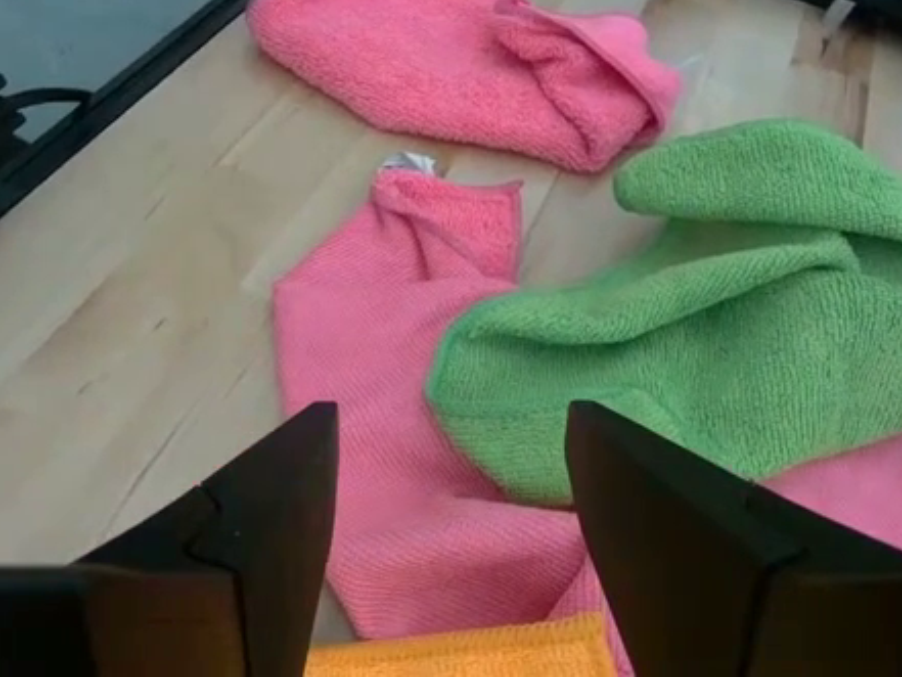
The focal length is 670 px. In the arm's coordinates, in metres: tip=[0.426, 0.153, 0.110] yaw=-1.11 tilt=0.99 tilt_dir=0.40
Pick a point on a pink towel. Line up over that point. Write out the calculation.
Pink towel: pixel (367, 352)
Spot straight below the gripper: (404, 581)
Offset right in the picture ≈ -0.013 m
Offset up in the picture ≈ 0.079 m
Picture right, in the arm's axes = (cos(yaw), sin(yaw)) = (cos(-1.11), sin(-1.11)) = (0.445, -0.896)
Picture up, in the arm's axes = (-sin(yaw), cos(yaw)) = (0.896, 0.445)
Move = offset right · picture right + offset up · picture up = -0.013 · (0.445, -0.896) + 0.079 · (0.896, 0.445) = (0.065, 0.047) m
Goal = tip + move = (0.426, 0.153) + (0.065, 0.047) = (0.491, 0.200) m
Length of the move = √(0.065² + 0.047²) = 0.080 m
Lined up before moving (within 0.02 m)? 0.080 ≥ 0.02, so no
